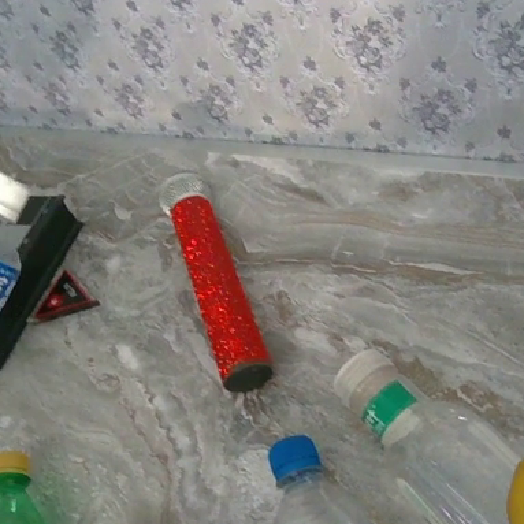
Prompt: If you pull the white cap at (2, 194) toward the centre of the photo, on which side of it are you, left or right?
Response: right

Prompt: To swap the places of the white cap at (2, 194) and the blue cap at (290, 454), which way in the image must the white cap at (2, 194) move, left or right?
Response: right

